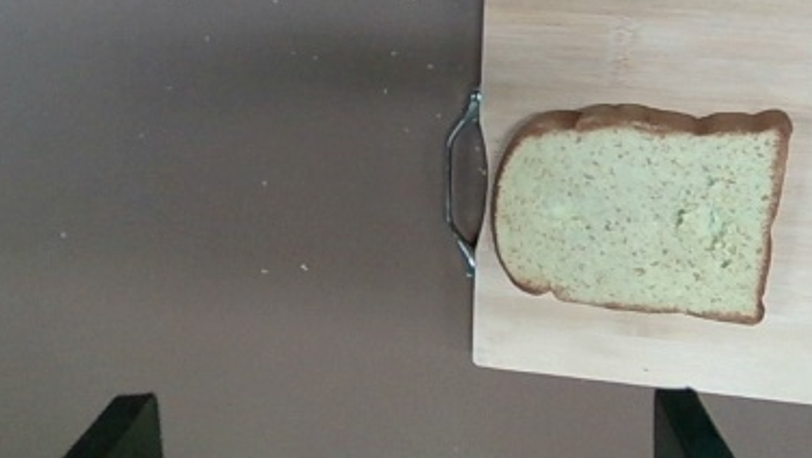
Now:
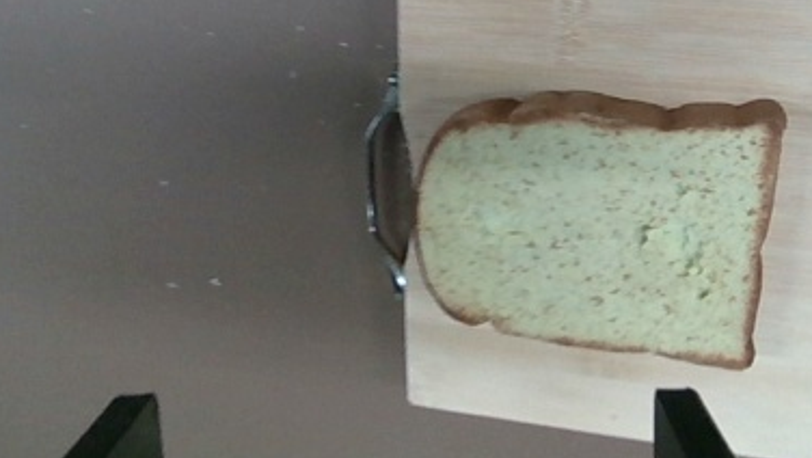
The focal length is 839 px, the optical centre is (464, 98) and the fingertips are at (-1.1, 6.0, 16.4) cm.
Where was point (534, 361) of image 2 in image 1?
[584, 325]
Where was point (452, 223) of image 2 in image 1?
[524, 211]
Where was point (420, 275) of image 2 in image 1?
[494, 254]
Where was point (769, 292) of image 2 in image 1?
[776, 262]
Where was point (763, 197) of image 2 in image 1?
[774, 186]
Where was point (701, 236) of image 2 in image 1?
[724, 218]
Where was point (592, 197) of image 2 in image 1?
[639, 188]
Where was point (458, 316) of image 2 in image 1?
[525, 287]
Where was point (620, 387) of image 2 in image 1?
[653, 345]
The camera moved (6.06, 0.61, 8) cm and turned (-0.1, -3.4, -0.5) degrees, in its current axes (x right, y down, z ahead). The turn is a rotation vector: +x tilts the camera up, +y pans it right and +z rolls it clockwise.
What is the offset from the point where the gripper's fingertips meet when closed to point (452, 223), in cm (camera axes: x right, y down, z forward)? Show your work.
Match in image 1: (524, 211)
Lens distortion: small
With the camera's turn undone = (524, 211) rotated by (0.1, 3.4, 0.5) degrees = (573, 211)
Shift in x = 573 - 452 = 121 px
Pixels from centre = 573 - 464 = 109 px
Depth = (focal length × move right - pixels from centre × move ahead) / shift = (839 × 6.06 - 109 × 8) / 121 = (5084.34 - 872) / 121 = 4212.34 / 121 = 34.8 cm
Right of the camera = (x - centre x) × depth / focal length = (452 - 464) × 34.8 / 839 = -0.5 cm
Down from the camera = (y - centre y) × depth / focal length = (223 - 98) × 34.8 / 839 = 5.2 cm
From the fingertips = (right, down, depth) - fingertips = (-0.5, 5.2, 34.8) - (-1.1, 6.0, 16.4) = (0.6, -0.8, 18.4) cm
Is that point where the fingertips would close? no
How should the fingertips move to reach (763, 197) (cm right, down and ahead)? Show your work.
Match in image 1: (774, 186)
Lens distortion: small
With the camera's turn undone = (774, 186) rotated by (0.1, 3.4, 0.5) degrees = (831, 190)
Shift in x = 831 - 763 = 68 px
Pixels from centre = 831 - 464 = 367 px
Depth = (focal length × move right - pixels from centre × move ahead) / shift = (839 × 6.06 - 367 × 8) / 68 = (5084.34 - 2936) / 68 = 2148.34 / 68 = 31.6 cm
Right of the camera = (x - centre x) × depth / focal length = (763 - 464) × 31.6 / 839 = 11.3 cm
Down from the camera = (y - centre y) × depth / focal length = (197 - 98) × 31.6 / 839 = 3.7 cm
From the fingertips = (right, down, depth) - fingertips = (11.3, 3.7, 31.6) - (-1.1, 6.0, 16.4) = (12.4, -2.3, 15.2) cm
Is that point where the fingertips would close? no
